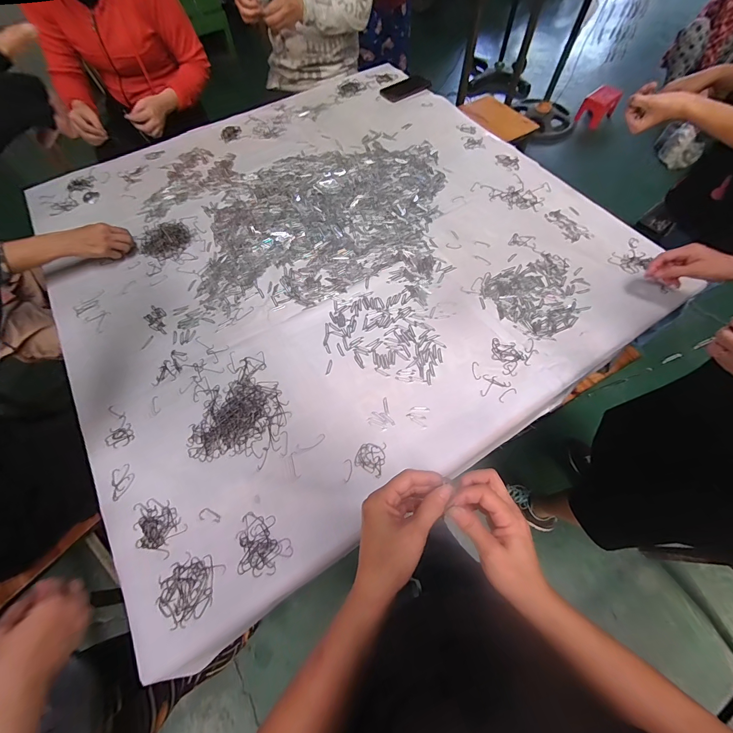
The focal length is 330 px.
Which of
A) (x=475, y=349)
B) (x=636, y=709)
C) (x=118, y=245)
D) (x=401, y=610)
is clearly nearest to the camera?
(x=636, y=709)

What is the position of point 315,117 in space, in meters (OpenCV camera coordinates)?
(-0.159, -0.784, 1.027)

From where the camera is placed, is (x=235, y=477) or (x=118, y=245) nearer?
(x=235, y=477)

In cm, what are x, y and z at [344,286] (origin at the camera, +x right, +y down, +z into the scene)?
(-4.8, -17.5, 71.6)

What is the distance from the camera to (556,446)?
127.1 cm

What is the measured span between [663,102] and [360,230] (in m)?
0.63

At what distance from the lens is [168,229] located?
2.514ft

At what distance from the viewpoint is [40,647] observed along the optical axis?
1.120 feet

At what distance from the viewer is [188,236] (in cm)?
79.7

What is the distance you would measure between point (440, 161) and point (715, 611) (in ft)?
5.38

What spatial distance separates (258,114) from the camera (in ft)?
3.44

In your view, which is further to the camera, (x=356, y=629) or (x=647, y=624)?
(x=647, y=624)

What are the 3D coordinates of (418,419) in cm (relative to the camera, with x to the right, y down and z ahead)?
(9.2, 9.4, 57.2)

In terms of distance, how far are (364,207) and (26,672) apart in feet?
3.05

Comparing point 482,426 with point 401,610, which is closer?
point 401,610

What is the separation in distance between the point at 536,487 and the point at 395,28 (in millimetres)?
2028

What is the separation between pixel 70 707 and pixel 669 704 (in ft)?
2.13

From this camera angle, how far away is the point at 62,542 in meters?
0.63

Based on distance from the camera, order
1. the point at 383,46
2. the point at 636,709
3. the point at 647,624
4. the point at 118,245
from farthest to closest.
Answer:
the point at 383,46 → the point at 647,624 → the point at 118,245 → the point at 636,709

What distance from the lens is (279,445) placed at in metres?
0.56

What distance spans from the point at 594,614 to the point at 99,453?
1.45m

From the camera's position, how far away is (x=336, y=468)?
538 mm

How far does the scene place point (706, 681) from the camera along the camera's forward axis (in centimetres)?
96.2
